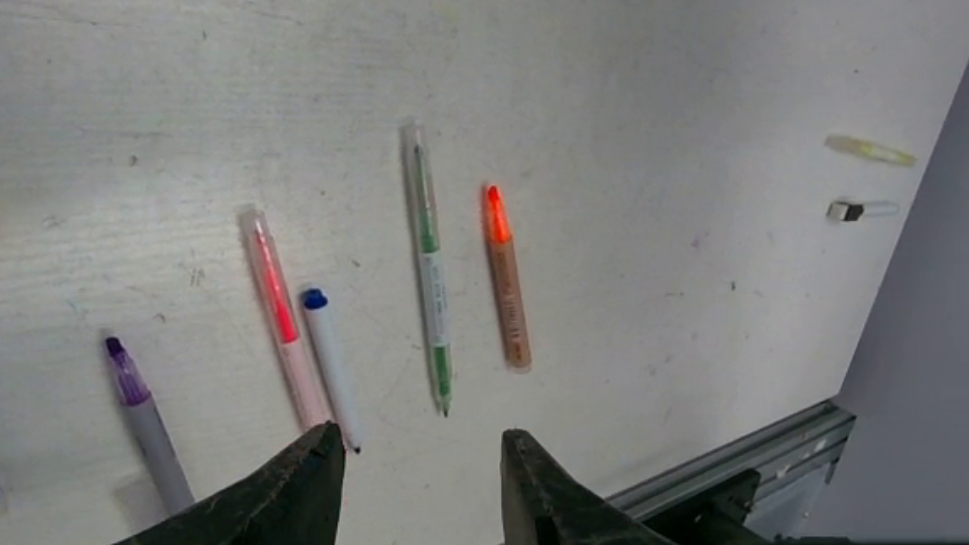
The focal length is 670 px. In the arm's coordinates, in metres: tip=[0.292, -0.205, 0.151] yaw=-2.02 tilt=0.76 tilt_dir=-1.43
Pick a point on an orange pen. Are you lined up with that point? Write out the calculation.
Orange pen: pixel (498, 233)
Going straight down, the gripper lands at: (204, 279)
Error right in the picture ~ 0.132 m
Error up in the picture ~ -0.004 m
Picture right, in the arm's axes = (cos(yaw), sin(yaw)) = (cos(-2.02), sin(-2.02)) = (-0.434, -0.901)
Picture up, in the arm's axes = (-sin(yaw), cos(yaw)) = (0.901, -0.434)
Move = error right * picture right + error up * picture up = 0.132 * (-0.434, -0.901) + (-0.004) * (0.901, -0.434) = (-0.061, -0.117) m
Goal = tip + move = (0.292, -0.205) + (-0.061, -0.117) = (0.231, -0.322) m
Length of the move = sqrt((-0.061)**2 + (-0.117)**2) = 0.132 m
Lined up (within 0.02 m)? 0.132 >= 0.02, so no
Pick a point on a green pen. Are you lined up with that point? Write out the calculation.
Green pen: pixel (416, 162)
Going straight down, the gripper lands at: (204, 279)
Error right in the picture ~ 0.090 m
Error up in the picture ~ 0.031 m
Picture right, in the arm's axes = (cos(yaw), sin(yaw)) = (cos(-2.02), sin(-2.02)) = (-0.434, -0.901)
Picture up, in the arm's axes = (-sin(yaw), cos(yaw)) = (0.901, -0.434)
Move = error right * picture right + error up * picture up = 0.090 * (-0.434, -0.901) + 0.031 * (0.901, -0.434) = (-0.011, -0.095) m
Goal = tip + move = (0.292, -0.205) + (-0.011, -0.095) = (0.281, -0.300) m
Length of the move = sqrt((-0.011)**2 + (-0.095)**2) = 0.096 m
Lined up (within 0.02 m)? 0.096 >= 0.02, so no
